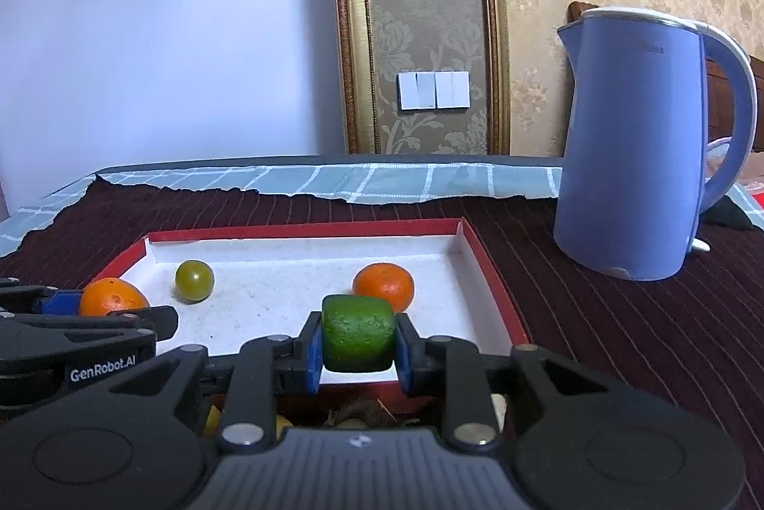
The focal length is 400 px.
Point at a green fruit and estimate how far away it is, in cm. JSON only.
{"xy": [358, 327], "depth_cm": 12.5}
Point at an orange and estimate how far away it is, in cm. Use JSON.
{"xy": [387, 281], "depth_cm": 26.2}
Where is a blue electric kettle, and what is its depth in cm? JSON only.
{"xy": [632, 197], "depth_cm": 26.7}
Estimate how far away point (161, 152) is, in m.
0.999
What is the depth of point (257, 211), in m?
0.482
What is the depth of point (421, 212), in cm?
43.9
